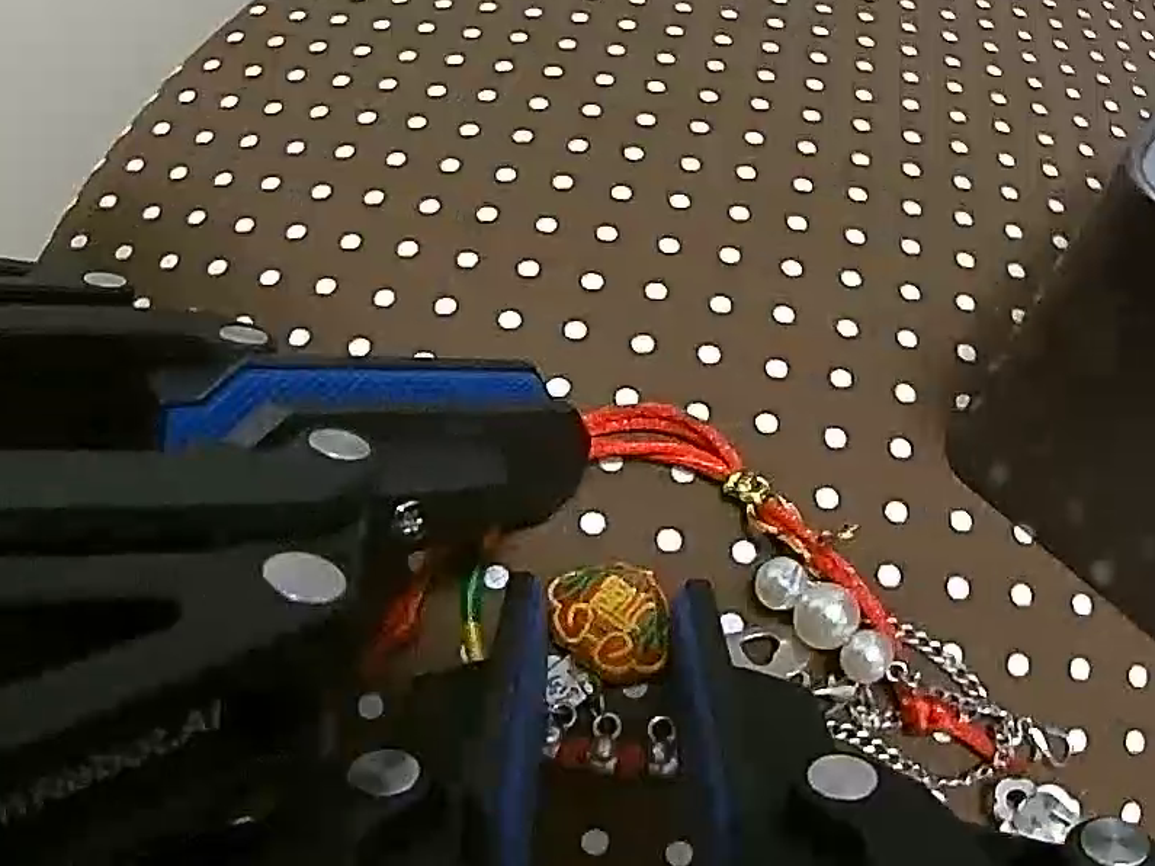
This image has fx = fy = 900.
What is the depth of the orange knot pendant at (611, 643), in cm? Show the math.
Physical size ≈ 1.7 cm
Edge pixels: (604, 568), (616, 686)
Apparent size = √((616 - 604)² + (686 - 568)²) = 119 px
Depth = focal length × physical size / apparent size = 900 × 1.7 / 119 = 12.9 cm
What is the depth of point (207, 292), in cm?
16.1
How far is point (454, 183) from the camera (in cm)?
17.8
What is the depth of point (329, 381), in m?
0.111
